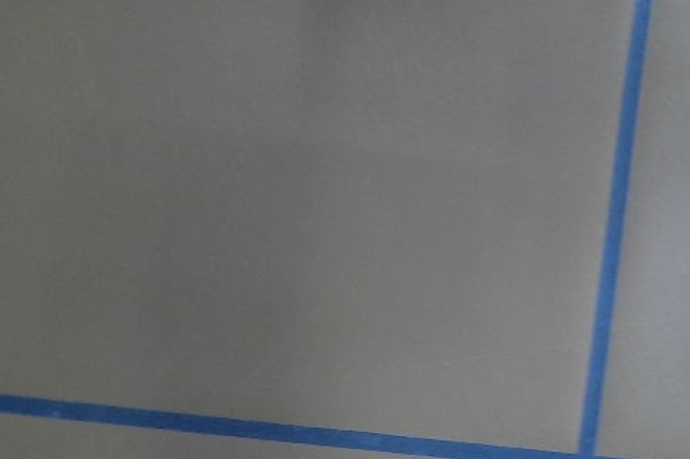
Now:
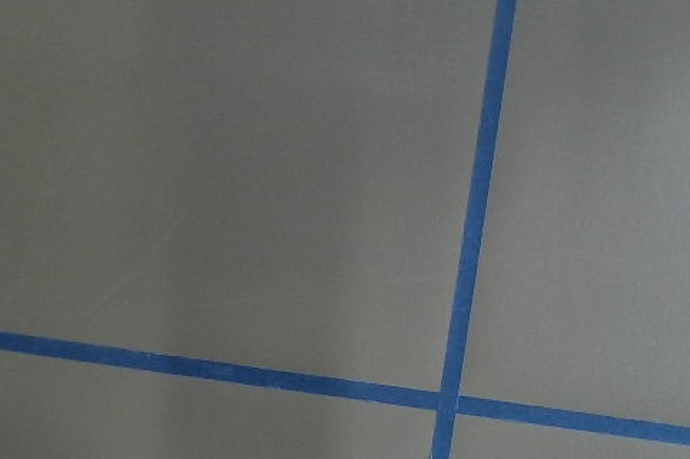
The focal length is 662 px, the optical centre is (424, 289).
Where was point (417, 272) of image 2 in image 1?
[553, 340]
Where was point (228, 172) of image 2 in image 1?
[373, 248]
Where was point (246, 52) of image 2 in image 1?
[390, 134]
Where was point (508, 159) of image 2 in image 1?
[635, 233]
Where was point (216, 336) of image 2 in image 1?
[364, 407]
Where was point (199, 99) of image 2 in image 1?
[345, 179]
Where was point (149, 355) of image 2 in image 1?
[298, 428]
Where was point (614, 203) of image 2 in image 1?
out of view
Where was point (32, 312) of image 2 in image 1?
[180, 389]
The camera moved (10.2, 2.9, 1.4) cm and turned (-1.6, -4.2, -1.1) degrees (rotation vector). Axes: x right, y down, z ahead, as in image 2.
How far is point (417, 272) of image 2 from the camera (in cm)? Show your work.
Match in image 1: (553, 340)
Lens distortion: small
Corrected for the turn = (553, 340) rotated by (1.6, 4.2, 1.1) degrees = (603, 325)
Disparity in x = 603 - 417 = 186 px
Pixels from centre = 603 - 424 = 179 px
Depth = (focal length × move right - pixels from centre × move ahead) / disparity = (662 × 10.2 - 179 × 1.4) / 186 = (6752.4 - 250.6) / 186 = 6501.8 / 186 = 35.0 cm
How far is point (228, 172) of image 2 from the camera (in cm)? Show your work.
Match in image 1: (373, 248)
Lens distortion: small
Corrected for the turn = (373, 248) rotated by (1.6, 4.2, 1.1) degrees = (423, 229)
Disparity in x = 423 - 228 = 195 px
Pixels from centre = 423 - 424 = -1 px
Depth = (focal length × move right - pixels from centre × move ahead) / disparity = (662 × 10.2 - (-1) × 1.4) / 195 = (6752.4 - (-1.4)) / 195 = 6753.8 / 195 = 34.6 cm
